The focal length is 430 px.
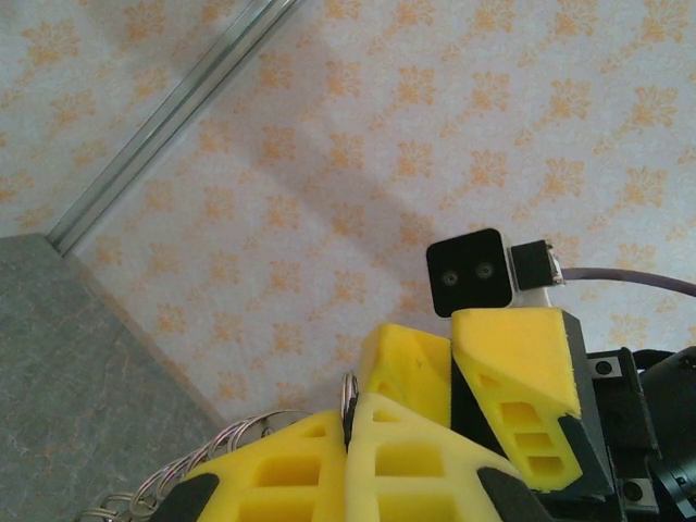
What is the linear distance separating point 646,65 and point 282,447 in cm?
62.4

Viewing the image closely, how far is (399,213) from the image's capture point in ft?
1.91

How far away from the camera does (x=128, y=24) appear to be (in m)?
0.42

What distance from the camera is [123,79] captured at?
0.48 metres

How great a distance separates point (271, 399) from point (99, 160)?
0.42m

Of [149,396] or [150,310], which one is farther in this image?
[150,310]

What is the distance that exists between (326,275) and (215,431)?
0.918 ft

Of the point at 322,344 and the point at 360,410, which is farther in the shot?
the point at 322,344

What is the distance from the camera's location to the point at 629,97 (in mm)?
510

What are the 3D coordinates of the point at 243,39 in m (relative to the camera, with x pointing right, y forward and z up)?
(-0.128, 0.545, 0.285)

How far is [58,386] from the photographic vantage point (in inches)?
18.89

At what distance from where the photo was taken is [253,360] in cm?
65.4

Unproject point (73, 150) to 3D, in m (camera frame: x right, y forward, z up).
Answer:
(-0.331, 0.521, 0.137)

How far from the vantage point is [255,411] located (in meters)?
0.67

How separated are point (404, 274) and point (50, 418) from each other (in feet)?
1.47

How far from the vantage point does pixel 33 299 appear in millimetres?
530

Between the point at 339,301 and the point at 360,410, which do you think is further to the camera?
the point at 339,301

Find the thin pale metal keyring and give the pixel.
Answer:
(348,397)
